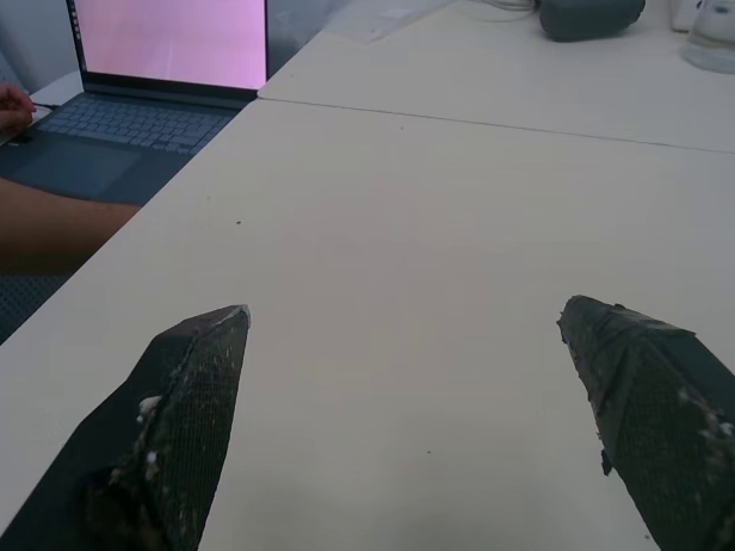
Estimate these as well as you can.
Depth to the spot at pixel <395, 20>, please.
56.1cm

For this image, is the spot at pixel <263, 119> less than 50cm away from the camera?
yes

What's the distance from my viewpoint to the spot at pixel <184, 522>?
6.6cm

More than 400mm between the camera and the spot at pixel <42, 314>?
no

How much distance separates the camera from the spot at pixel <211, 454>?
7.6cm

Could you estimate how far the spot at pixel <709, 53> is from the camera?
42.9cm

